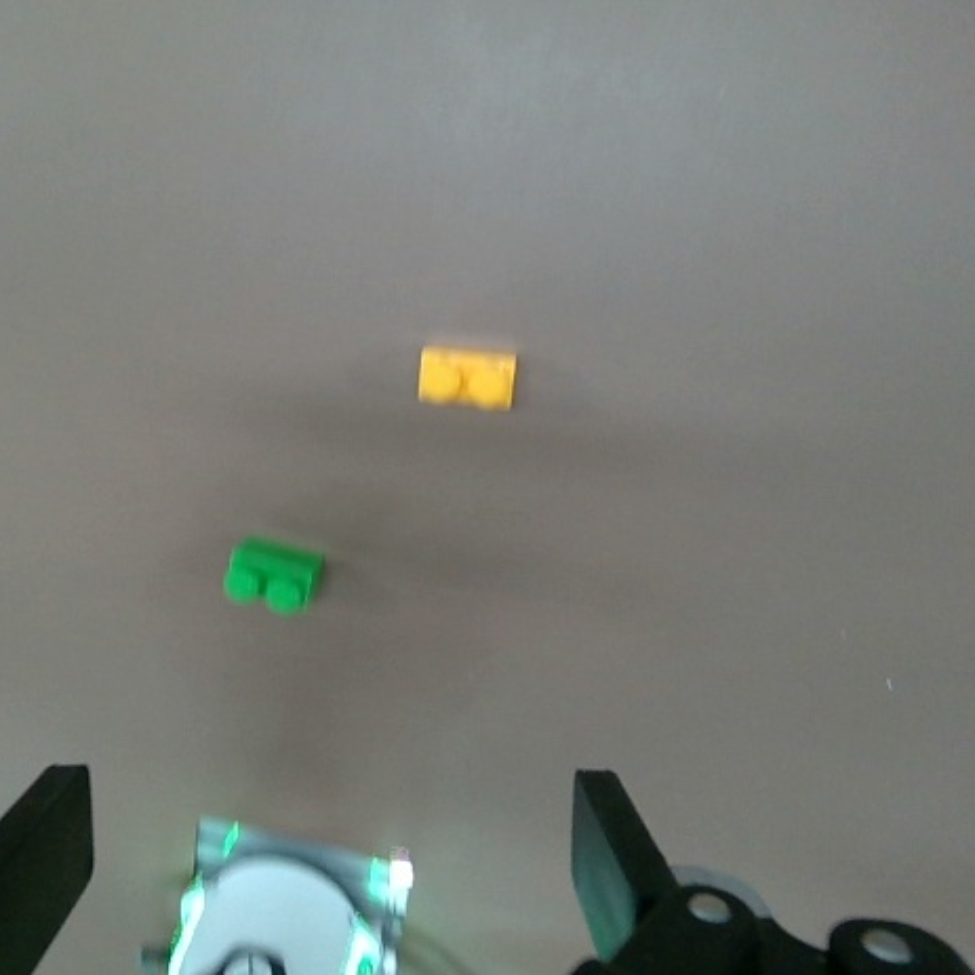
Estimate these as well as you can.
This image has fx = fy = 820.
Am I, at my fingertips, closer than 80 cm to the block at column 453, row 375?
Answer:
yep
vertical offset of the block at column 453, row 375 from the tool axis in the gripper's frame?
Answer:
up by 9.6 cm
